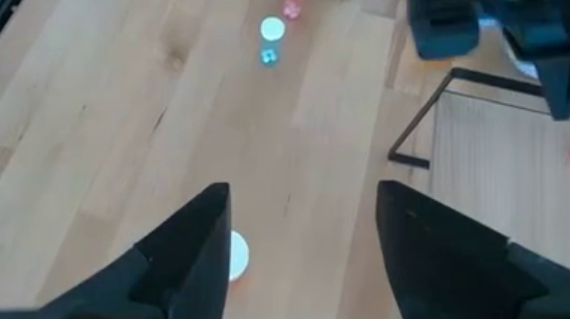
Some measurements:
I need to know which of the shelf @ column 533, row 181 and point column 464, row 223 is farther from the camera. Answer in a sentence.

Of the shelf @ column 533, row 181 and point column 464, row 223, the more distant from the viewpoint is the shelf @ column 533, row 181.

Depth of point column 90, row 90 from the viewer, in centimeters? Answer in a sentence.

From the lens, point column 90, row 90 is about 55.3 centimeters away.

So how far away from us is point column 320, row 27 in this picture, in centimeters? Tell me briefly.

Point column 320, row 27 is at a depth of 62.0 centimeters.

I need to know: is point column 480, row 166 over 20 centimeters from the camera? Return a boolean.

True

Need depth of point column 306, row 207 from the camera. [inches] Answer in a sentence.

Point column 306, row 207 appears at a camera distance of 20.6 inches.

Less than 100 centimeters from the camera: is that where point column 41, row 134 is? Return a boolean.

True

